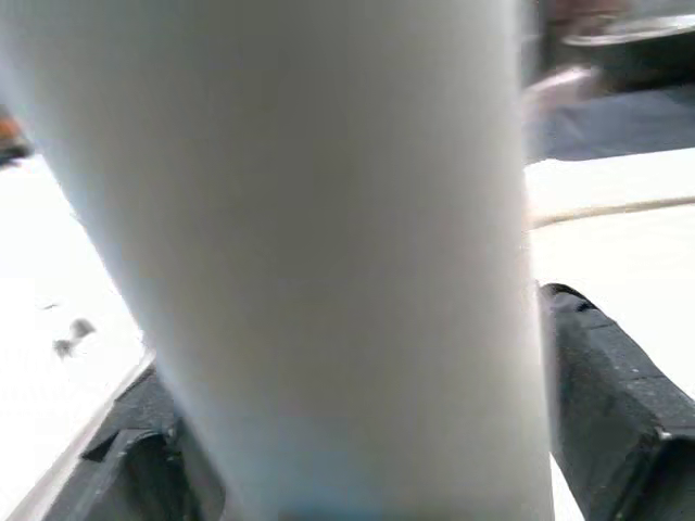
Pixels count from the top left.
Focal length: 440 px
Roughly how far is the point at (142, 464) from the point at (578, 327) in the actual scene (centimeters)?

Roughly 6.6 centimeters in a straight line.

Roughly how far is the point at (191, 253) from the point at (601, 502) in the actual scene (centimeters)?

Roughly 6.5 centimeters in a straight line.

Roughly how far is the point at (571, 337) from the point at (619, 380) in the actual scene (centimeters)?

Roughly 0.9 centimeters in a straight line.

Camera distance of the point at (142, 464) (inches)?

It's about 2.3 inches away.

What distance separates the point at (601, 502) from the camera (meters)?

0.062 meters from the camera.

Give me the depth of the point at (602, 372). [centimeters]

The depth is 6.2 centimeters.

